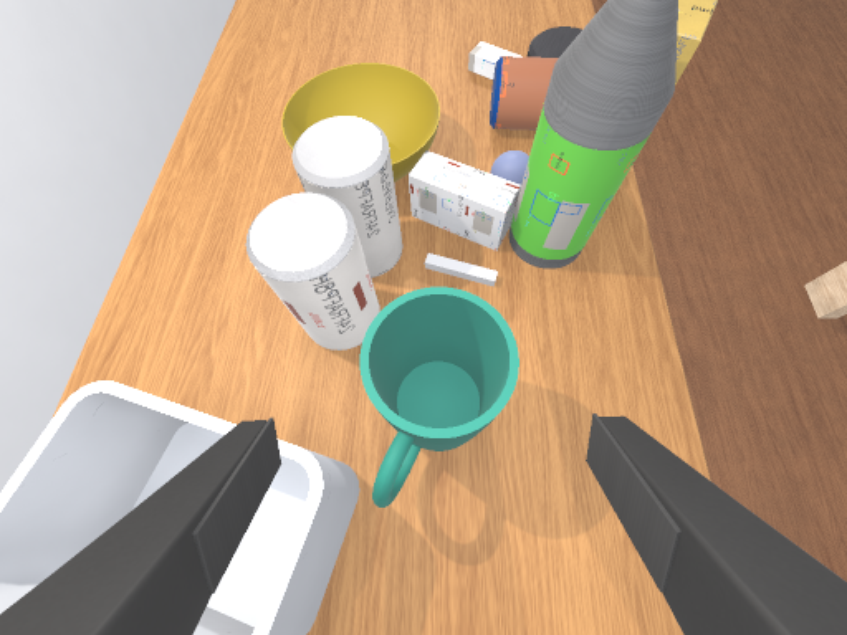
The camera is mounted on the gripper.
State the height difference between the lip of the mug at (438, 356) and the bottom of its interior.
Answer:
around 0.105 meters
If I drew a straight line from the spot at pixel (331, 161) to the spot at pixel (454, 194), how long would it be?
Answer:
around 0.113 meters
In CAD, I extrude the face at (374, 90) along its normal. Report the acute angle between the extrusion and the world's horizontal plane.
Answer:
around 28°
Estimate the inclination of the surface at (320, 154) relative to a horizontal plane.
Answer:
around 0°
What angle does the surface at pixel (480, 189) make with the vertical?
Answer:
around 90°
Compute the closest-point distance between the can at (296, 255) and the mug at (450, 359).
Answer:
around 0.038 meters
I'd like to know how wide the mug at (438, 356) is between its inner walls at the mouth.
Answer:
around 0.074 meters
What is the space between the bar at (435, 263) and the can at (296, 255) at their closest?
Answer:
around 0.054 meters
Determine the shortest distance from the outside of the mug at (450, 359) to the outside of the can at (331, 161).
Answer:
around 0.085 meters
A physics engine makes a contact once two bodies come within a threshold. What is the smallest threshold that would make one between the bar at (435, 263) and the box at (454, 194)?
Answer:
around 0.027 meters
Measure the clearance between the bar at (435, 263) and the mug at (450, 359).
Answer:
around 0.079 meters
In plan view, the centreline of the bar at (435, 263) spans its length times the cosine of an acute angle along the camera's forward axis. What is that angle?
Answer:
around 67°
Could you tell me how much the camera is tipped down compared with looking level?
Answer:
around 65°
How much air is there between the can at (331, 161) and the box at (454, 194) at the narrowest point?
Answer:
around 0.024 meters
